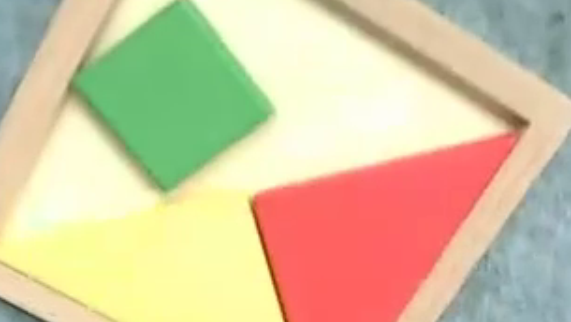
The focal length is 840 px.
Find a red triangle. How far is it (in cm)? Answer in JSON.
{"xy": [354, 238], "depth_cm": 21.6}
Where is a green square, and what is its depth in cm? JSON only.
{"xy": [176, 98], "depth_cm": 20.5}
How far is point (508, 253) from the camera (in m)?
0.228
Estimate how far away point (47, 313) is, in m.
0.223
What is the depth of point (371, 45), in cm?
20.9
